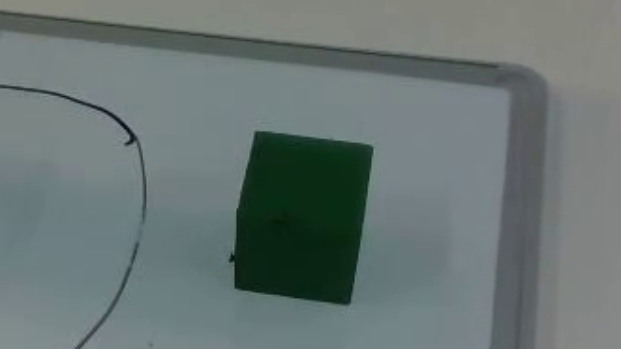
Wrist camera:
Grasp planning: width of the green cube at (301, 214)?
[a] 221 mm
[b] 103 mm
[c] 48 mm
[c] 48 mm
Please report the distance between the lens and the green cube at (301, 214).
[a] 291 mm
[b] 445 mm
[b] 445 mm
